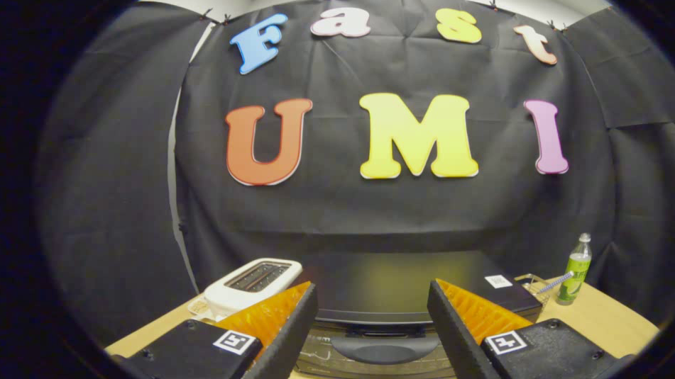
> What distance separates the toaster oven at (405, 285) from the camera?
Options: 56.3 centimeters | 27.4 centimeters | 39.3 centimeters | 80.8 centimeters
27.4 centimeters
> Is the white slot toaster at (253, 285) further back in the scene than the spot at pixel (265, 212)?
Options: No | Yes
No
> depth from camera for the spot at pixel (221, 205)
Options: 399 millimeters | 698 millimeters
698 millimeters
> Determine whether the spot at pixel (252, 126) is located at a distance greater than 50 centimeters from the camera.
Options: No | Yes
Yes
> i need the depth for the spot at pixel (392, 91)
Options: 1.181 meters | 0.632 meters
0.632 meters
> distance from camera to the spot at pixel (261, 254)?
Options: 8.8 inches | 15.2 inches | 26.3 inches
26.3 inches
